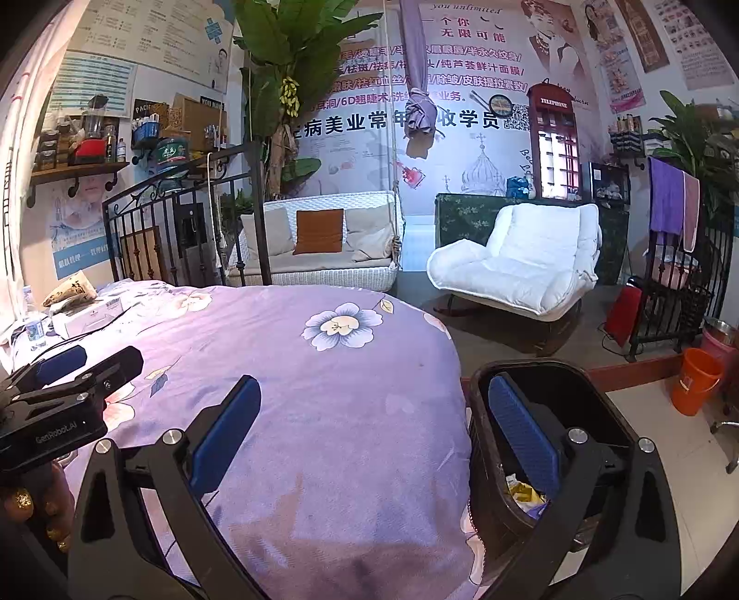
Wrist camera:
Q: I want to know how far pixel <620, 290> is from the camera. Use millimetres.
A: It's 1848 mm away.
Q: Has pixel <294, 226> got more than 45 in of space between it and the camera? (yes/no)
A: Yes
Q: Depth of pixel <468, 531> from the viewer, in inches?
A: That's 7.2 in.
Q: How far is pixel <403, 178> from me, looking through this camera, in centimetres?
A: Around 250.2 cm.
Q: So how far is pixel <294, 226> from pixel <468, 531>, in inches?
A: It comes to 83.4 in.
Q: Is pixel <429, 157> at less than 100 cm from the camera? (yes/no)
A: No
